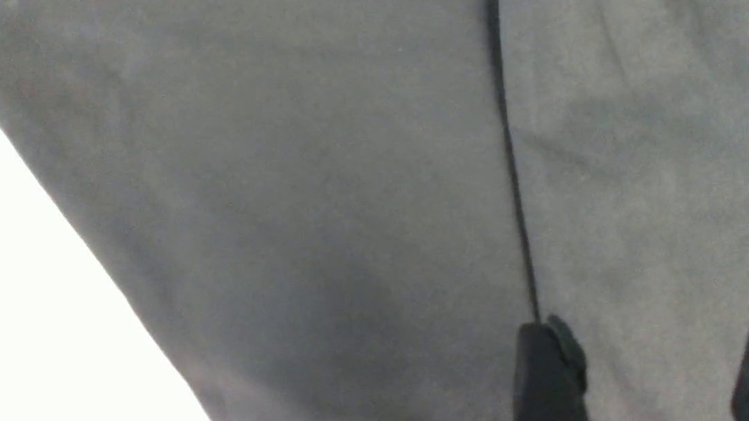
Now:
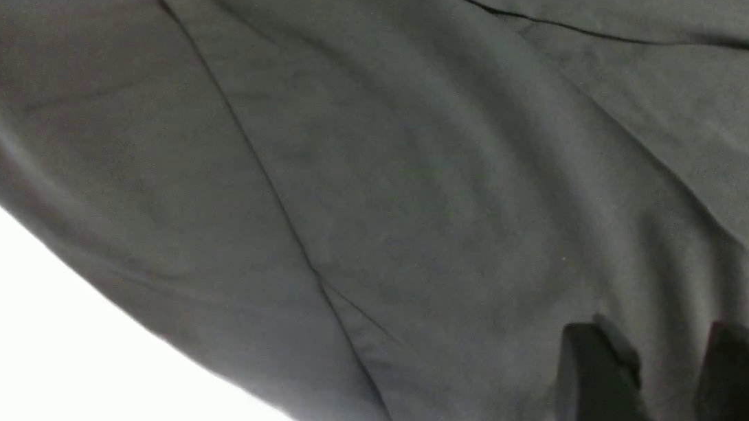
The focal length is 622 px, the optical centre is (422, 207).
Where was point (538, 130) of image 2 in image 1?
out of view
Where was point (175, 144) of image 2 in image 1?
[402, 177]
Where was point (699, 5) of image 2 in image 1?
out of view
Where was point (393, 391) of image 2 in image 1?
out of view
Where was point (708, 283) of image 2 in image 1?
out of view
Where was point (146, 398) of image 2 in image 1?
out of view
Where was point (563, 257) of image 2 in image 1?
out of view
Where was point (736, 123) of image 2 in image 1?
out of view
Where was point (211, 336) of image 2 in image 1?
out of view
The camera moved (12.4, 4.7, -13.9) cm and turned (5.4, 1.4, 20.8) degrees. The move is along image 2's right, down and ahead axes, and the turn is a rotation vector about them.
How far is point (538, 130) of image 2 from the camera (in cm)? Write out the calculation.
Same point in image 1: out of view, so can't triangulate
Depth ≈ 33.5 cm
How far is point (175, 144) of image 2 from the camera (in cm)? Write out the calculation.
Same point in image 1: (402, 177)
Lens distortion: small
Without the rotation = (402, 177) rotated by (-5.4, -1.4, -20.8) degrees = (388, 246)
Disparity in x = 388 - 175 = 213 px
Pixels from centre = 388 - 422 = -34 px
Depth = (focal length × move right - pixels from centre × move ahead) / disparity = (622 × 12.4 - (-34) × (-13.9)) / 213 = (7712.8 - 472.6) / 213 = 7240.2 / 213 = 34.0 cm
